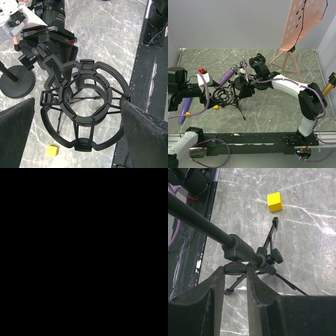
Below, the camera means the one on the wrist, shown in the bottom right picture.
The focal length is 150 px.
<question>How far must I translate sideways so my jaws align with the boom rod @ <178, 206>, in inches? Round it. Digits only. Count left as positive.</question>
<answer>1</answer>
